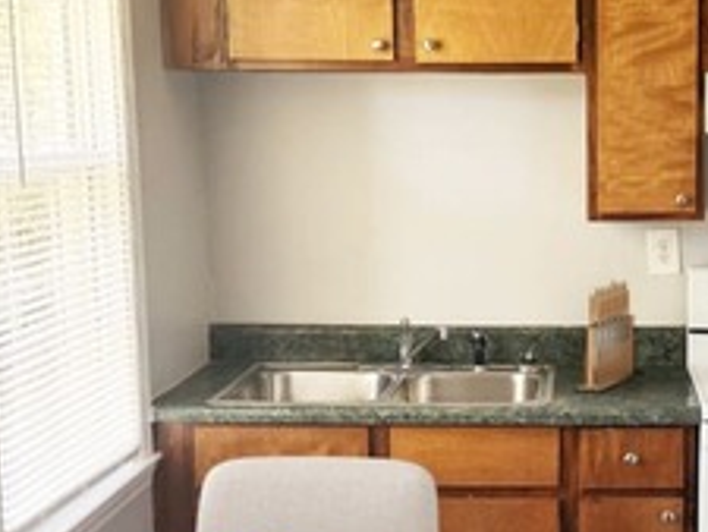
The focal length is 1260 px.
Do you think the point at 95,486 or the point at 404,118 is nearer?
the point at 95,486

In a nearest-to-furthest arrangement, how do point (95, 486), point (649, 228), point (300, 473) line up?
point (300, 473) → point (95, 486) → point (649, 228)

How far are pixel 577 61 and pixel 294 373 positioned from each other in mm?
1203

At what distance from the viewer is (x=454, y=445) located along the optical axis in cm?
309

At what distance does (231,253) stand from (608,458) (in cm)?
131

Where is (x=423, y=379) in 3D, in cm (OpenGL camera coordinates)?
(20, -32, -362)

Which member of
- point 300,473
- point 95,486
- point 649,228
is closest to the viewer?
point 300,473

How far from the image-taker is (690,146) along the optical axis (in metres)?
3.17

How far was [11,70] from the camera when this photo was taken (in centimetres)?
258

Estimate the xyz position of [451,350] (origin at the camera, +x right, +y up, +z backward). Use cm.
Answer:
(28, -24, -365)

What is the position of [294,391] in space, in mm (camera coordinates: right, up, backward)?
(-160, -359, -3682)

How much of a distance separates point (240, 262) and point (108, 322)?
76cm

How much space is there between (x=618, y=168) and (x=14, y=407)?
1.56 meters

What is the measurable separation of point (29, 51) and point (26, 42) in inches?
0.9

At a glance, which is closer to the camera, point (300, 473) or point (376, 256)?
point (300, 473)

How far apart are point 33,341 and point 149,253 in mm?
703

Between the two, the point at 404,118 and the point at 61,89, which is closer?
the point at 61,89

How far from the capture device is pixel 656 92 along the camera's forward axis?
3.17 meters

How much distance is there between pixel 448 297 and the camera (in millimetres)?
3667

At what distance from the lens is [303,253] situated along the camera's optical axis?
12.2 ft

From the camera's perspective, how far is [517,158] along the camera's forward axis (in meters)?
3.58

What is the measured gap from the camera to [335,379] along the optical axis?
367 centimetres

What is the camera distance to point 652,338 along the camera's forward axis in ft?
11.6
